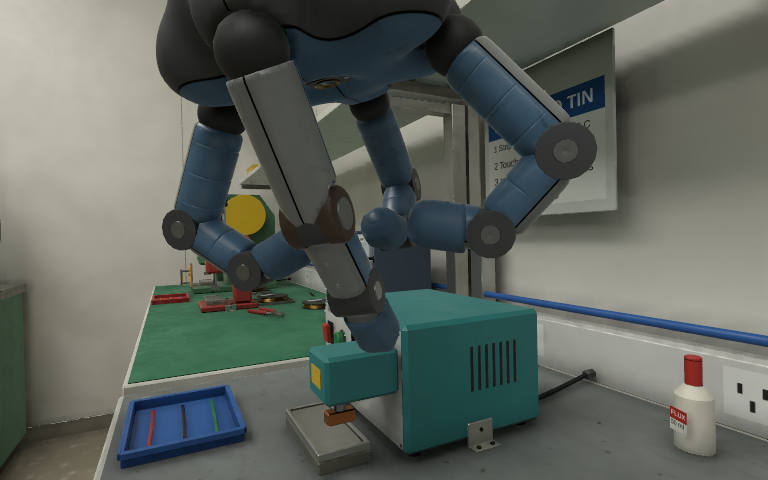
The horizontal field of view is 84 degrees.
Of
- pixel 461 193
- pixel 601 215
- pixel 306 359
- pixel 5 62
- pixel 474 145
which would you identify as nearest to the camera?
pixel 601 215

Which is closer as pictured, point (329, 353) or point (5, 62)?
point (329, 353)

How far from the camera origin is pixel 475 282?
0.988 m

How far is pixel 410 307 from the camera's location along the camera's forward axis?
577mm

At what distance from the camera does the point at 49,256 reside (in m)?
2.293

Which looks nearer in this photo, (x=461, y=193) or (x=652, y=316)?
(x=652, y=316)

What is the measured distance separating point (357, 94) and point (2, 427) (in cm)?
258.4

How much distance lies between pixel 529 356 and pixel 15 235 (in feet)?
8.887

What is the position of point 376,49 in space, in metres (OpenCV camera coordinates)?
(-0.003, -0.069, 0.155)

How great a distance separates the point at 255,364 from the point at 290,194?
0.777 m

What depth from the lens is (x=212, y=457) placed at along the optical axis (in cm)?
48.5

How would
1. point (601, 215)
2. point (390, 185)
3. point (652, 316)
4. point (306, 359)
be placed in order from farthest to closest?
point (306, 359) → point (601, 215) → point (652, 316) → point (390, 185)

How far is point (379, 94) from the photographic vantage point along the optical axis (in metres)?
0.230

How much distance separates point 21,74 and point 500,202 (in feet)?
9.750

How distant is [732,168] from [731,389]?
29.3cm

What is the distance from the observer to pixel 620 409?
0.591 meters

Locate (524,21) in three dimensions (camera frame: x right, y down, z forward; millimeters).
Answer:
(214, -333, 651)

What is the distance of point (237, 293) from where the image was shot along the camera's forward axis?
4.926ft

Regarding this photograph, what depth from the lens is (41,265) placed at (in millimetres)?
2278

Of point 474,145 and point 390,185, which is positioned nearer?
point 390,185

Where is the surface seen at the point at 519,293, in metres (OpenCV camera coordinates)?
(0.301, 0.119, 0.947)

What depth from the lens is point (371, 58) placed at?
16.2 centimetres

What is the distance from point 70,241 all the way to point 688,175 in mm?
2758
